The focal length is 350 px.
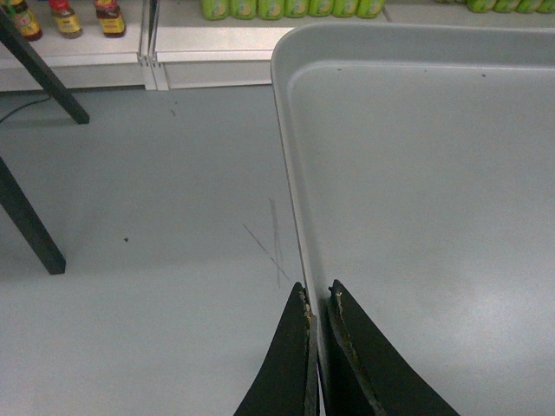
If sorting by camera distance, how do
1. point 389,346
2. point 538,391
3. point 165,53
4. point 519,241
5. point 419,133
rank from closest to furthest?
point 389,346, point 538,391, point 519,241, point 419,133, point 165,53

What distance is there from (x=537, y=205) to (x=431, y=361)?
0.082 m

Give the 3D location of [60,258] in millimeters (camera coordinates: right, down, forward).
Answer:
(-594, 118, 923)

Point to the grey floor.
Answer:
(173,260)

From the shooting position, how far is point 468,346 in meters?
0.107

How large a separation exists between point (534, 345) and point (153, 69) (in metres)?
1.376

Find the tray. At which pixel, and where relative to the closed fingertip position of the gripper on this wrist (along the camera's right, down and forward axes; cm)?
[416,191], offset (4.0, -3.1, 2.7)

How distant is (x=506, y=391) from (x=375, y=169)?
8.2cm

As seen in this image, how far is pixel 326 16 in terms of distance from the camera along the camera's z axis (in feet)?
4.440

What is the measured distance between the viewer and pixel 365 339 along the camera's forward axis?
0.074m

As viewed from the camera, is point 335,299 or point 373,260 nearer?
point 335,299

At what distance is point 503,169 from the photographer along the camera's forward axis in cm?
13.8

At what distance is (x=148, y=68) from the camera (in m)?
1.242

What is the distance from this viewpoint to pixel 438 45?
0.171 metres

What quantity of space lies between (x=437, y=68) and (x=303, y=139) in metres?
0.089

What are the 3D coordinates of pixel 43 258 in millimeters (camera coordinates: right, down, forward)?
(-612, 113, 885)

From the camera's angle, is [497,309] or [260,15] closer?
[497,309]

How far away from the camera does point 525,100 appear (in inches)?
6.52

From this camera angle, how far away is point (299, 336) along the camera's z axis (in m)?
0.075
